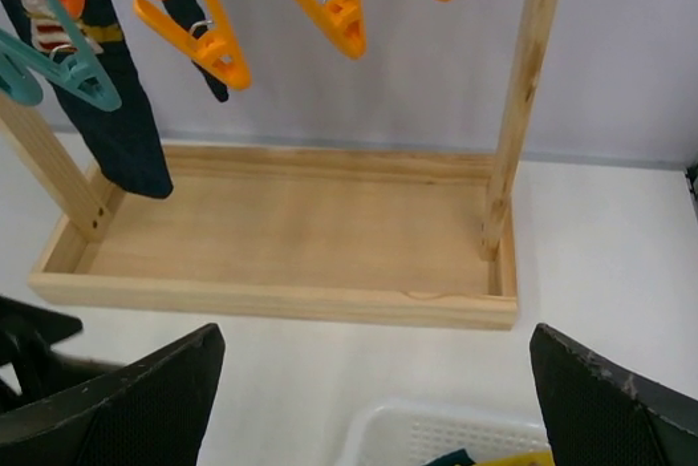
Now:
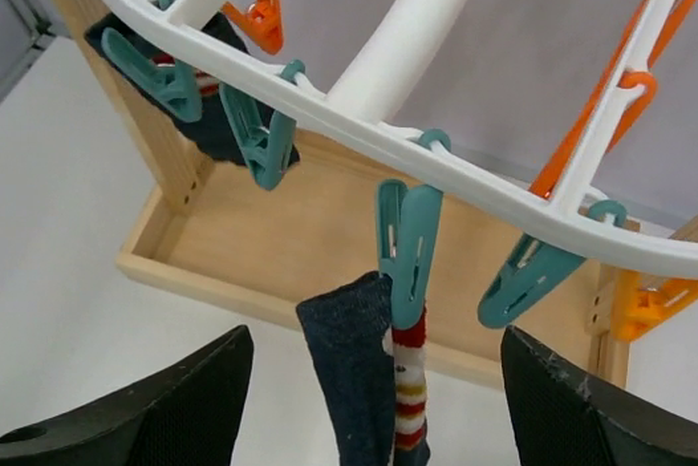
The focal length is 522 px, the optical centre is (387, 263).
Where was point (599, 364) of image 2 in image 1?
[497, 285]
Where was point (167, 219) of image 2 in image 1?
[80, 244]
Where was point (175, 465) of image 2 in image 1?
on the gripper
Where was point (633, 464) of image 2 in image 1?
on the gripper
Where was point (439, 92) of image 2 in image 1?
[309, 90]
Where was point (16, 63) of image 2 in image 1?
out of view
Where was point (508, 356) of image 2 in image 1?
on the gripper
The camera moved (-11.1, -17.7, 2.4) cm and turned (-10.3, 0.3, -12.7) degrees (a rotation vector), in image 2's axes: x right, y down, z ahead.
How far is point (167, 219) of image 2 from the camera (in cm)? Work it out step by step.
Match in image 1: (80, 244)
Lens distortion: small
Corrected for the turn = (80, 244) rotated by (10.3, -0.3, 12.7) degrees = (88, 78)
Disparity in y = 78 - 219 = -141 px
Pixels from centre = 78 - 263 = -185 px
Depth = (focal length * move down - pixels from centre * move ahead) / disparity = (522 * (-17.7) - (-185) * 2.4) / (-141) = (-9239.4 - (-444)) / (-141) = -8795.4 / (-141) = 62.4 cm
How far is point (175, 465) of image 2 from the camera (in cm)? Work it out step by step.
Match in image 1: it moves with the camera, so can't triangulate
Depth by eye: about 9.3 cm
